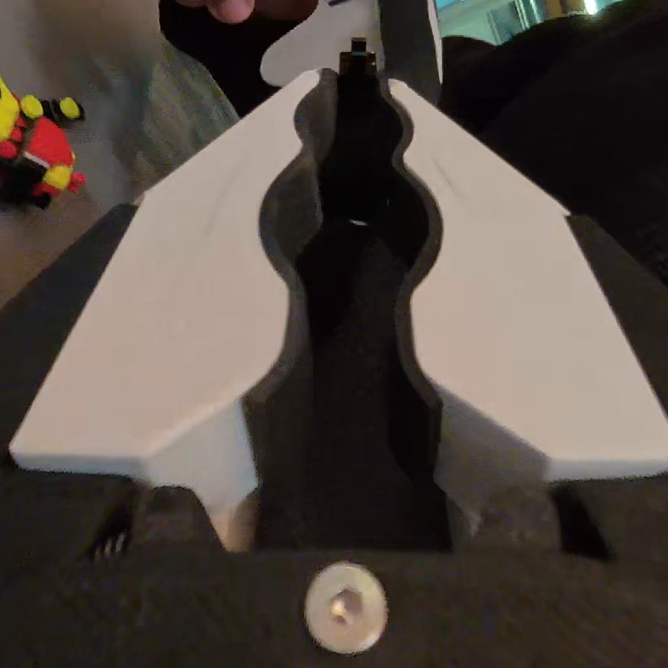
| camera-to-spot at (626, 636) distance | 56 millimetres |
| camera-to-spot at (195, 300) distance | 83 millimetres |
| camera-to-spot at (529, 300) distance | 82 millimetres |
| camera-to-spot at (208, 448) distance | 72 millimetres |
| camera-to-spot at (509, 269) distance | 86 millimetres |
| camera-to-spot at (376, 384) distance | 265 millimetres |
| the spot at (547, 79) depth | 319 millimetres |
